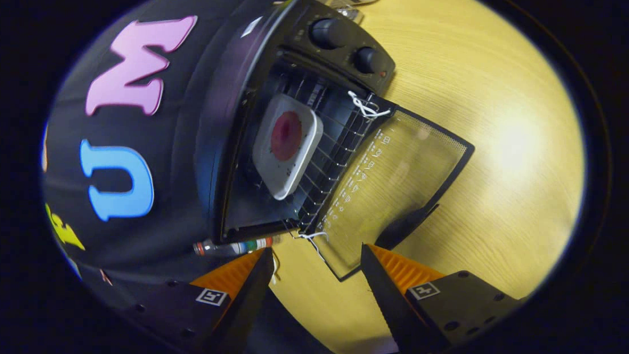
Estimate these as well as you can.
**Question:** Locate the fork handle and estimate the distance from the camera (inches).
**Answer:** Can't see any fork handle.

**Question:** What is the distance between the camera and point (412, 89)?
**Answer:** 7.8 inches.

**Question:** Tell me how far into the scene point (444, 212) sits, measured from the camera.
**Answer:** 7.3 inches.

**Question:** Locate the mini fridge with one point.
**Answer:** Not found.

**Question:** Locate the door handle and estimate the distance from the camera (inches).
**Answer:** (408, 222), 8.0 inches

